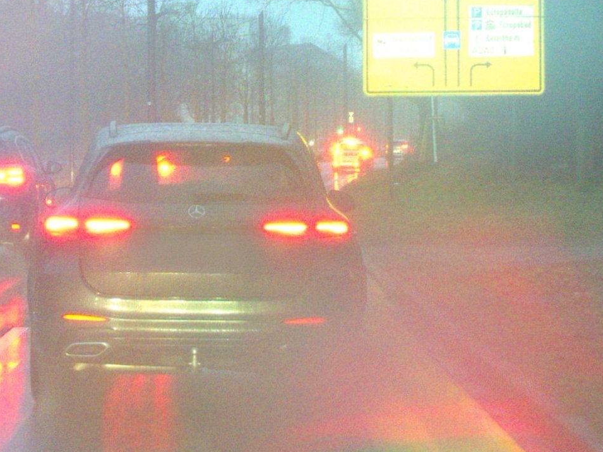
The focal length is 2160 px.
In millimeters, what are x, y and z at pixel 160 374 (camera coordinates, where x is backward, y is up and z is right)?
(-11017, -753, -715)

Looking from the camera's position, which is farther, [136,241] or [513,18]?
[513,18]

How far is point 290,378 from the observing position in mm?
10955

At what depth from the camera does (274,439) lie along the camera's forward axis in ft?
36.0

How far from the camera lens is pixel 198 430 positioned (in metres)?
11.0

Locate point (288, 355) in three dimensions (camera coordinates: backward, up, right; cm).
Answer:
(-1100, -65, -7)

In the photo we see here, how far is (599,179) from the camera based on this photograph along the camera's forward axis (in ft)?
154

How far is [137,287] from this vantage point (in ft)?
36.1

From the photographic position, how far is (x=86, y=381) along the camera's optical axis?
1100cm

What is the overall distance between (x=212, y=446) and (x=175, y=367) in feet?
1.44

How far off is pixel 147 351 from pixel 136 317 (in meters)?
0.18

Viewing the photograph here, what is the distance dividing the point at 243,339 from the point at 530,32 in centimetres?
3173

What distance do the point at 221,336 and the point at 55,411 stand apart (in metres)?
0.92

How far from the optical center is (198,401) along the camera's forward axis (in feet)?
35.9

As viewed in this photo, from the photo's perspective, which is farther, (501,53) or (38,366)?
(501,53)

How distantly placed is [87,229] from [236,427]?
1255mm

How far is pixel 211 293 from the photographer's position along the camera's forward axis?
11010mm

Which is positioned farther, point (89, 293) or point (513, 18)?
point (513, 18)

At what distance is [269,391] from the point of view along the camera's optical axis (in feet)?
36.1

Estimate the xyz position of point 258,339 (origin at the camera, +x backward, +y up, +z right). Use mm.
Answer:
(-11007, -574, -217)

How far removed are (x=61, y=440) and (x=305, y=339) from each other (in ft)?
4.35
